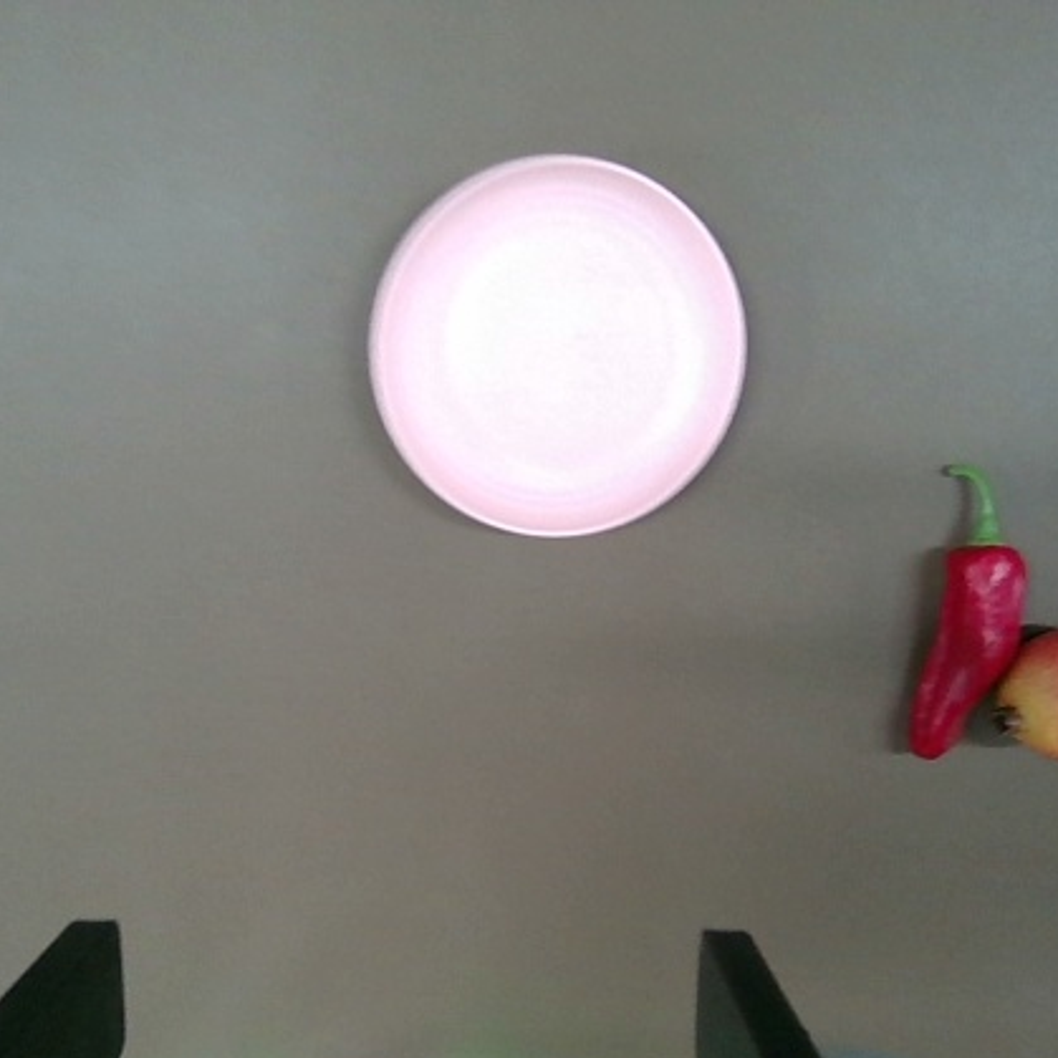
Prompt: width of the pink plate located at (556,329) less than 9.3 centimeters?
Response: Nope

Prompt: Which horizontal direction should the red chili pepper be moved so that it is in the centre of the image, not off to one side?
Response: left

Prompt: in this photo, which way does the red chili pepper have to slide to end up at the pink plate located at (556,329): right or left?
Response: left

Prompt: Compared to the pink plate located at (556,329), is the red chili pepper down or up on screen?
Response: down

